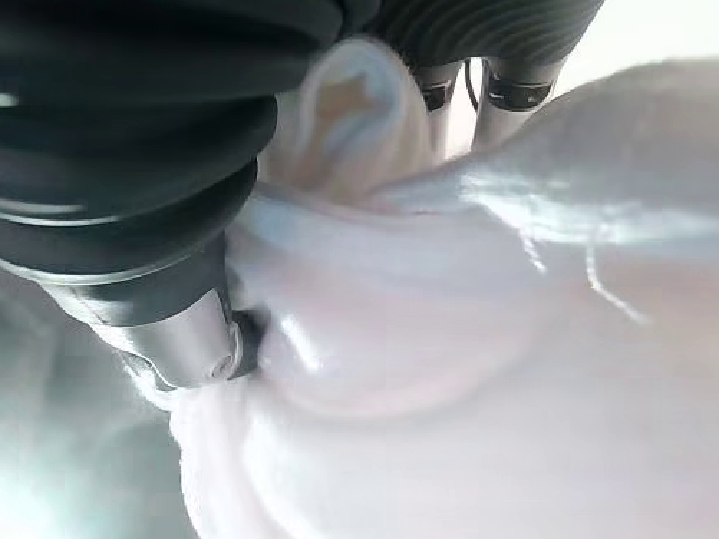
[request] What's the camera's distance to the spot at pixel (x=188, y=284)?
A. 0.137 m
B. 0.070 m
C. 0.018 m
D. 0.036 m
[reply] B. 0.070 m
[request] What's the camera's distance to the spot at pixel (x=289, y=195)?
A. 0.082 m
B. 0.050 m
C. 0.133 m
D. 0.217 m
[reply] A. 0.082 m
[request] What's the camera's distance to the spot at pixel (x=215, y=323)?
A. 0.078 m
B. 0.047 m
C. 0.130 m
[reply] A. 0.078 m
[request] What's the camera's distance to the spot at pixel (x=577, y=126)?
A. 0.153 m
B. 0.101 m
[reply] B. 0.101 m
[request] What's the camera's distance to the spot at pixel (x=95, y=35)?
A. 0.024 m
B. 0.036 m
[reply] B. 0.036 m
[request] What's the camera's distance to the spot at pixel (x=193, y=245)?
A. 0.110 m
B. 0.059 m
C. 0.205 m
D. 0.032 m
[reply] B. 0.059 m
